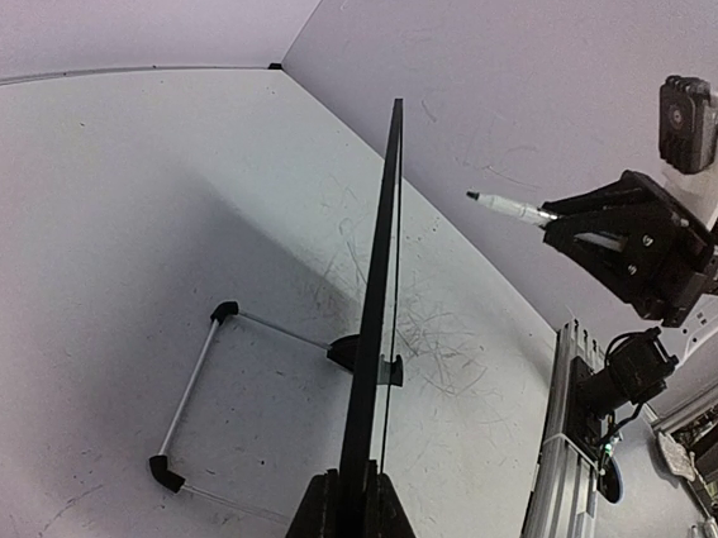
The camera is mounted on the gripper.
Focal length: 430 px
distance the surface at (227, 47) to the surface at (589, 119) (centimetres): 62.3
camera range to the surface at (201, 341) (centimetres): 30.7
the surface at (63, 393) vs the surface at (174, 237) nearer: surface at (63, 393)
the surface at (589, 119) vs the surface at (220, 472) nearer camera: surface at (220, 472)
the surface at (270, 231) distance to camera (centimetres): 43.9
camera-to-surface at (227, 47) distance (centimetres): 66.0
